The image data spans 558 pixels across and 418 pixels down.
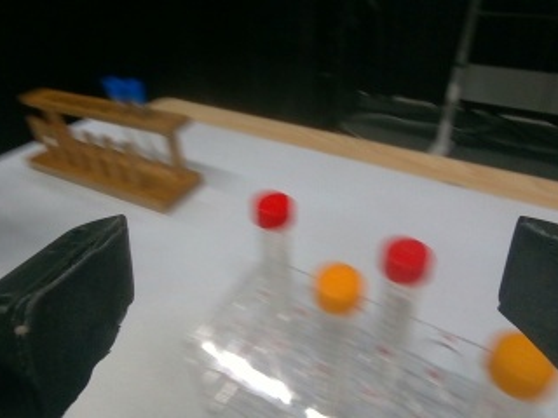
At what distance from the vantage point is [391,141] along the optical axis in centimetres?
180.1

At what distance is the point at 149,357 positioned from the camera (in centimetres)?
26.7

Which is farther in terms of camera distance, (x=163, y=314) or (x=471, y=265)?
(x=471, y=265)

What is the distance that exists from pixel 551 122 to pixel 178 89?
174.1 centimetres

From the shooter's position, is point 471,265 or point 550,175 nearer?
point 471,265

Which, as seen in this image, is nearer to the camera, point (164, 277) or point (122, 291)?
point (122, 291)

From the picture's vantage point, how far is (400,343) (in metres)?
0.185

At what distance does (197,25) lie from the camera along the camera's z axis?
1495 mm

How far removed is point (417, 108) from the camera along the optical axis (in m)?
2.098

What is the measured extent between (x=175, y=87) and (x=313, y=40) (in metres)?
0.577

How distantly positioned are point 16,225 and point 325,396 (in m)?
0.381

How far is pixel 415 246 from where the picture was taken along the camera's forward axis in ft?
0.541

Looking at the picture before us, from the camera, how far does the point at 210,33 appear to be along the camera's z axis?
152.5 cm

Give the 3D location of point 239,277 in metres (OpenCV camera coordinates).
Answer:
(-0.034, 0.059, 0.325)

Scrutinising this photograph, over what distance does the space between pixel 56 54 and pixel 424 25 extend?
1693mm

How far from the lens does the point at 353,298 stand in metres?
0.153

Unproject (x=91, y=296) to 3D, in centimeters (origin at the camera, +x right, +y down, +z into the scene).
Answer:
(-3.5, 1.7, 7.1)
